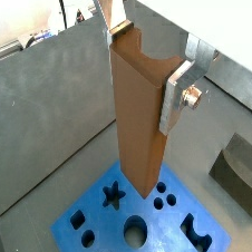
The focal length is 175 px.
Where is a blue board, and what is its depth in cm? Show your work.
Pixel: (171, 228)
Edges: (59, 218), (212, 218)
Size in the image = 212 − 59 = 153 px
True size ≈ 27.5 cm
Depth = focal length × true size / size in the image = 175 × 27.5 / 153 = 31.5 cm
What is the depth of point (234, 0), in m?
0.06
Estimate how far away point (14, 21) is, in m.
0.66
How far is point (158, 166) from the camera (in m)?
0.20
